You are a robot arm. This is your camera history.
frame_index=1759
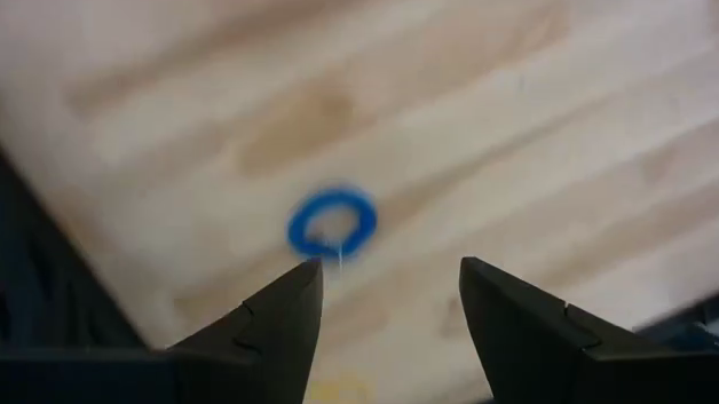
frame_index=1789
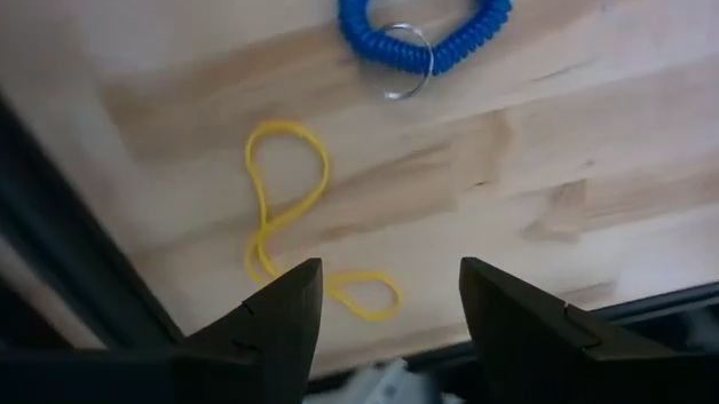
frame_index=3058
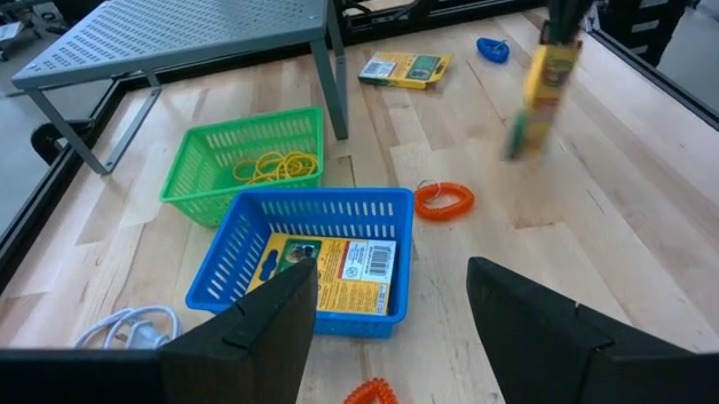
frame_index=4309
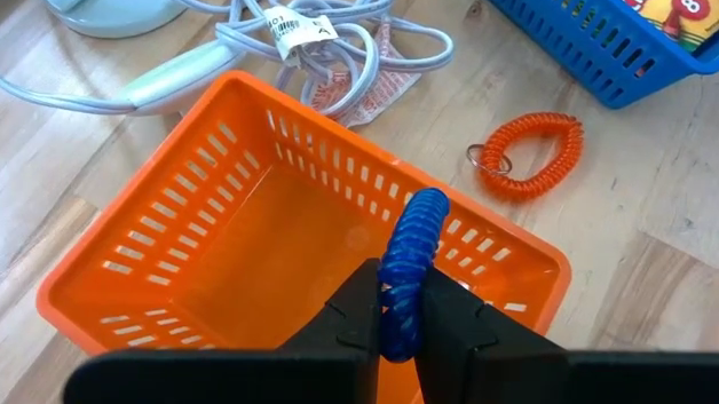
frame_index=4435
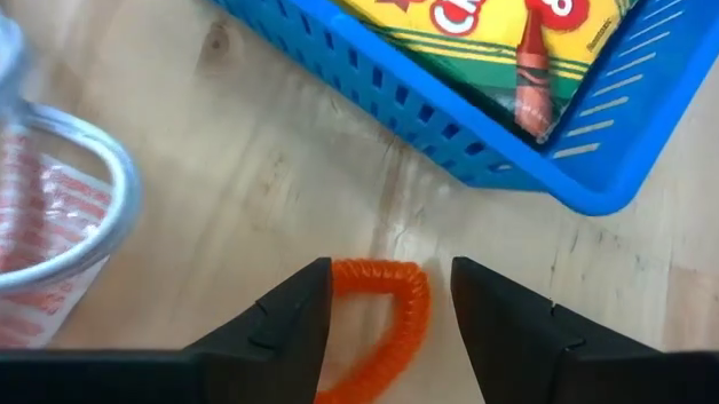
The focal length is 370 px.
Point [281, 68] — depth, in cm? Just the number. 12.6
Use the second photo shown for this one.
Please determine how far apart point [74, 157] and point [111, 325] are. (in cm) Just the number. 8.6
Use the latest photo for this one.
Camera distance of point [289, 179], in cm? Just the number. 12.1
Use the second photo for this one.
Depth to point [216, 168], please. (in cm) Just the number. 15.8
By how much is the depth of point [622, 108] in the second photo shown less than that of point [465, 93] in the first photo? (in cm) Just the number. 7.1
